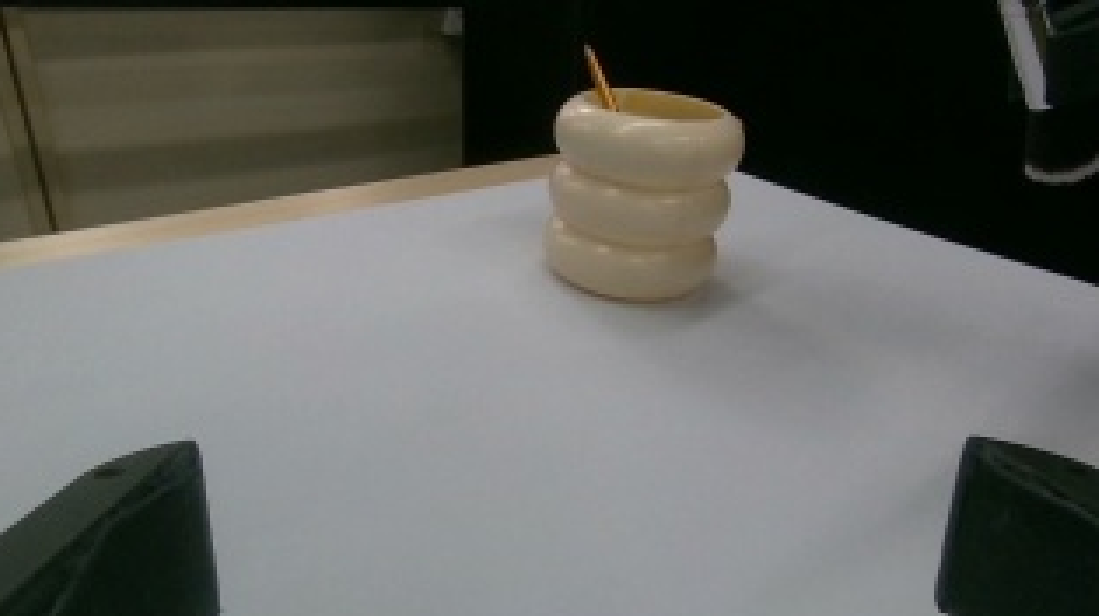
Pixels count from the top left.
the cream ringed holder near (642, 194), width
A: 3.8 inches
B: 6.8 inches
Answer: A: 3.8 inches
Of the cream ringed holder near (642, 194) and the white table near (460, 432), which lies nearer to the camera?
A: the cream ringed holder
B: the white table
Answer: B: the white table
